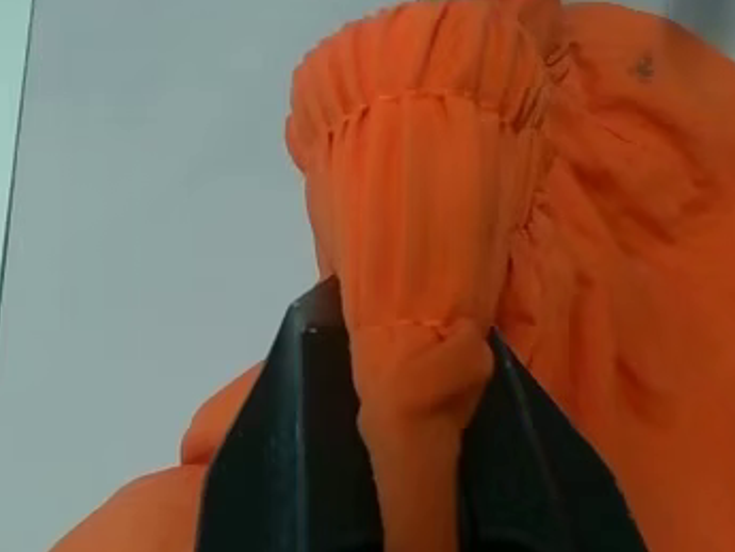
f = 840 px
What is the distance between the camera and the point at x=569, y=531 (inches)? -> 2.5 inches
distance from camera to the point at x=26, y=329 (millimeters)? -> 333 millimeters
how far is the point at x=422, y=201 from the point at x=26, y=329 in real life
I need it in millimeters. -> 301 millimeters
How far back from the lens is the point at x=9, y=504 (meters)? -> 0.292 meters
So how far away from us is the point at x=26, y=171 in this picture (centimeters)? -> 38.2 centimeters
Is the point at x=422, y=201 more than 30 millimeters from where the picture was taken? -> Yes
